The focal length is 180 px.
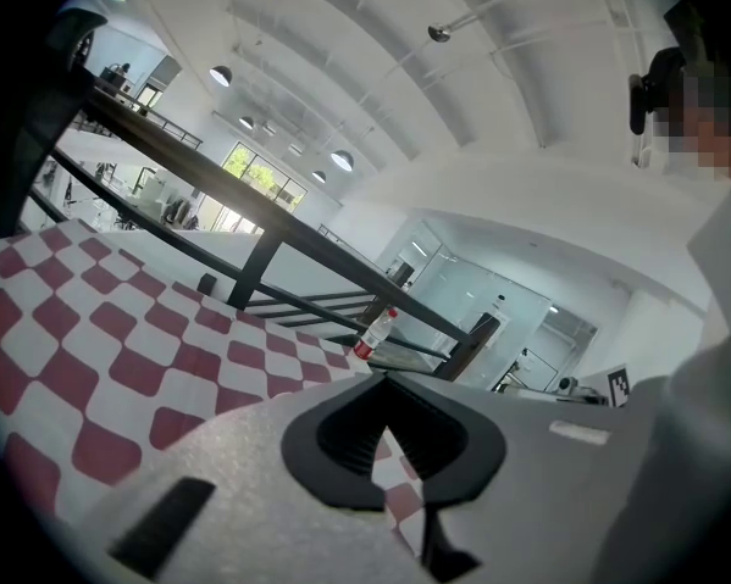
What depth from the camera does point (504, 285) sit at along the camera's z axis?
357.7 centimetres

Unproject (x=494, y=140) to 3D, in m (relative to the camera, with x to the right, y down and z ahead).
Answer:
(2.099, -2.512, 2.067)

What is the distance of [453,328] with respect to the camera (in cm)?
114.7

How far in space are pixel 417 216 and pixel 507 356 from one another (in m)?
3.489

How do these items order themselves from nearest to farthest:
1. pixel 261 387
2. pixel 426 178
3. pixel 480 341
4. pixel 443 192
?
pixel 261 387 → pixel 480 341 → pixel 443 192 → pixel 426 178

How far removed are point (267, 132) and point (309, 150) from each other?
52.35 inches

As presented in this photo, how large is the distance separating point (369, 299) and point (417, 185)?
255.4cm

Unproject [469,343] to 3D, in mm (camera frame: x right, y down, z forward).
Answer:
(884, 450, 1416)

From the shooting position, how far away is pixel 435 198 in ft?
9.399

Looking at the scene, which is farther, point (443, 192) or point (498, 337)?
point (498, 337)

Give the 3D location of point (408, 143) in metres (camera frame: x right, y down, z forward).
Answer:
(0.934, -3.438, 3.445)

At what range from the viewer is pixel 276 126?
12.568ft

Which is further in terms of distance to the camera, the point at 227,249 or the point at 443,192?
the point at 443,192

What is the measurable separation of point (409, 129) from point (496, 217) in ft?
9.051

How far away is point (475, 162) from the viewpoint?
2.370 meters

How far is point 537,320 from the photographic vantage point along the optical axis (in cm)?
290.1

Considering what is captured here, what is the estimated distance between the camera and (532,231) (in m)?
1.541

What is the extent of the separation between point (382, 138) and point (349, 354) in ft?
15.620

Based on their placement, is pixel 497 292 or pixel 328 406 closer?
pixel 328 406

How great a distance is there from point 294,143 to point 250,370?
631.2cm

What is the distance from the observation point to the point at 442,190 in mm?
2772

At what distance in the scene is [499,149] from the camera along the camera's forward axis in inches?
80.48

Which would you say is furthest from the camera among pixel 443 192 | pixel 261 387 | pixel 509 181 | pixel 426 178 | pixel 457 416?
pixel 426 178
